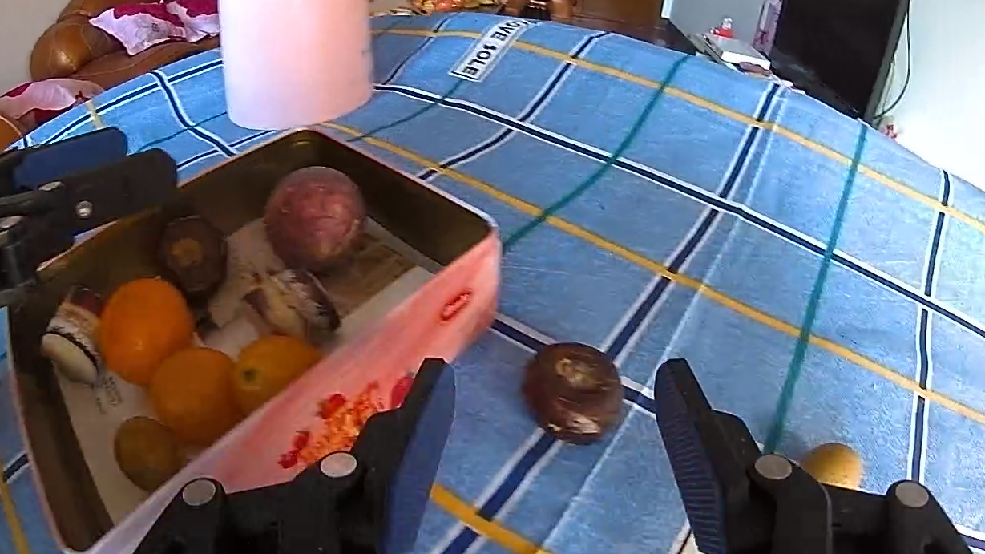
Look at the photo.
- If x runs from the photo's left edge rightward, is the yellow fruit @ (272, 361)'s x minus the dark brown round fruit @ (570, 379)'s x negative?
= yes
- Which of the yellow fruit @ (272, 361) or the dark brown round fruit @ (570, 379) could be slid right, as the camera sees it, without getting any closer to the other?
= the dark brown round fruit
